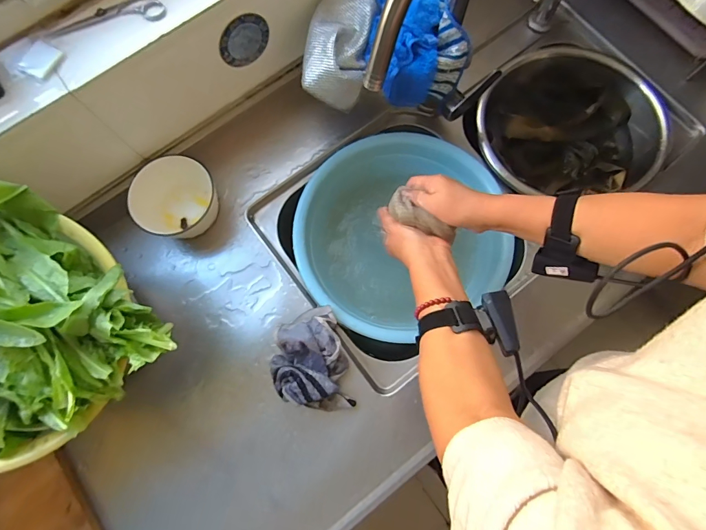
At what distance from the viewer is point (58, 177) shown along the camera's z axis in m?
0.515

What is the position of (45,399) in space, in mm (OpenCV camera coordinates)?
(-310, 135, 390)

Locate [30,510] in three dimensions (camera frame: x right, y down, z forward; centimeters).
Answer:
(-43.7, 33.2, 52.4)

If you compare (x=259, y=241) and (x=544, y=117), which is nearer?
(x=259, y=241)

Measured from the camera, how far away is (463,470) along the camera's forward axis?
28.6cm

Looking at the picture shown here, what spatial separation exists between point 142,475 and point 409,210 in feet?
1.694

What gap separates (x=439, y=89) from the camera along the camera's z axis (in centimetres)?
57.6

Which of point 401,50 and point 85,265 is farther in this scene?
point 401,50

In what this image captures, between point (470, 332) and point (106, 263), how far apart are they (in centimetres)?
42.1

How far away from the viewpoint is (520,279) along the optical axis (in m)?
0.615

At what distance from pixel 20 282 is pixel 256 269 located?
282 mm

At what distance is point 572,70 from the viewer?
2.288 ft

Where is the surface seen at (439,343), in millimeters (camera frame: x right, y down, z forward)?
(90, 81, 399)

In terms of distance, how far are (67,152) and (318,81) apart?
338mm

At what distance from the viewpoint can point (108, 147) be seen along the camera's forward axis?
0.534 metres

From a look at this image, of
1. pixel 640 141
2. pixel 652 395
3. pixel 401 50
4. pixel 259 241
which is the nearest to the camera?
pixel 652 395

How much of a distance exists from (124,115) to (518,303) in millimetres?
612

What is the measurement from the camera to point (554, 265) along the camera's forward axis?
1.539 ft

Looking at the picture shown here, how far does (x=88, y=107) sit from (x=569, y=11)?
0.790 meters

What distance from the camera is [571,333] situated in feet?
1.888

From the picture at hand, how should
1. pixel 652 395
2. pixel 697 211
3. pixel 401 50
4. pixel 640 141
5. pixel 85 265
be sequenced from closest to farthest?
pixel 652 395, pixel 697 211, pixel 85 265, pixel 401 50, pixel 640 141

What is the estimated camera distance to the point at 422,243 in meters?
0.481

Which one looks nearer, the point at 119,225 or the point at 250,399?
the point at 250,399
